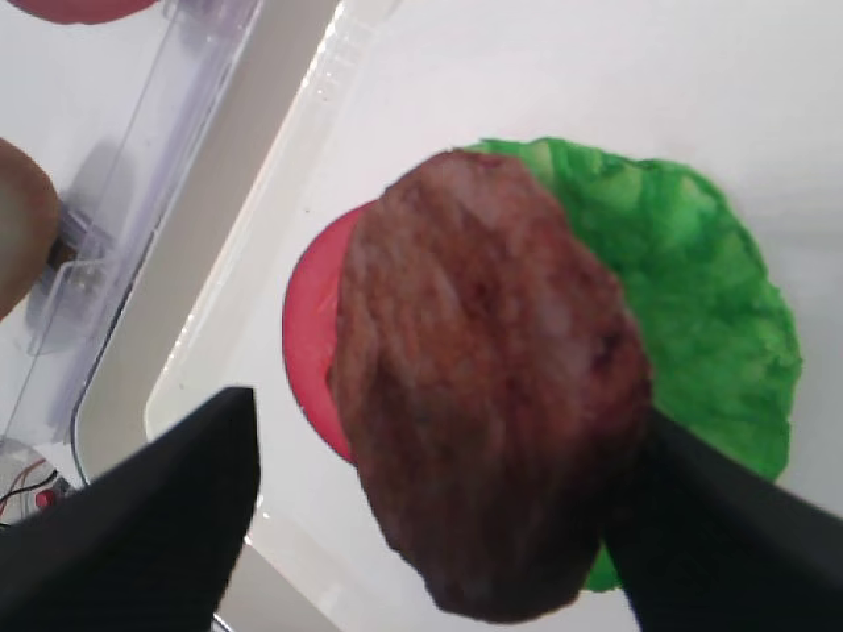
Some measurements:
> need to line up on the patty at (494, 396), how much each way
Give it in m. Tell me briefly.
Move 0.011m right and 0.019m up to align with the patty at (494, 396).
